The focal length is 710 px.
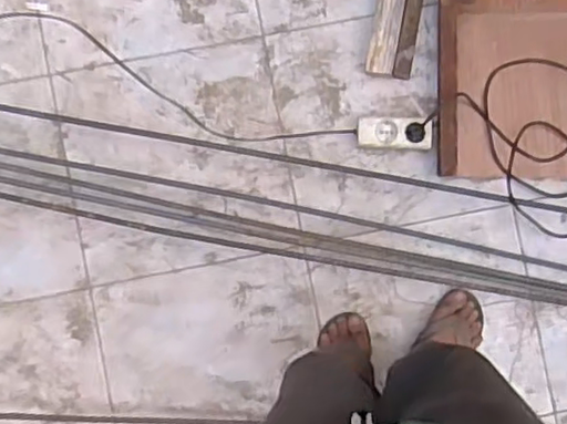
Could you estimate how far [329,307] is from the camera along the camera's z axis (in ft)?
4.42

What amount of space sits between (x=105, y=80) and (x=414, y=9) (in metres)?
0.60

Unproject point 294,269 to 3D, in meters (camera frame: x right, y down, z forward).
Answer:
(0.023, 0.107, 1.350)

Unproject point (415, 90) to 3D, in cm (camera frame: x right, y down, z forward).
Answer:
(25.2, -23.2, 132.8)

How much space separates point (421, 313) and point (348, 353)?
0.506ft

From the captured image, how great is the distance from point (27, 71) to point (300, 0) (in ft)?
1.73

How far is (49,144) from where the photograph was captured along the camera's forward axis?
141.2 cm

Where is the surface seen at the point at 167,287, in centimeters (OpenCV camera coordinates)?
(-21.1, 14.0, 138.9)

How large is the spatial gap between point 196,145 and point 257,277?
27.4 cm

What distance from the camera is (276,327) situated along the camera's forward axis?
136.5cm

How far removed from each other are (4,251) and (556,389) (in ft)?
3.49

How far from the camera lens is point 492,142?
1.31 meters

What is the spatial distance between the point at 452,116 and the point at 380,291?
1.162ft

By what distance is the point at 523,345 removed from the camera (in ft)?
4.29

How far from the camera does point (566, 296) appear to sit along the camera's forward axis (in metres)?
1.29

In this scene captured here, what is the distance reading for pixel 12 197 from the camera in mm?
1383

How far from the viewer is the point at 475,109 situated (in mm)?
1299

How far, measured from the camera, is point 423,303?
1.31 metres
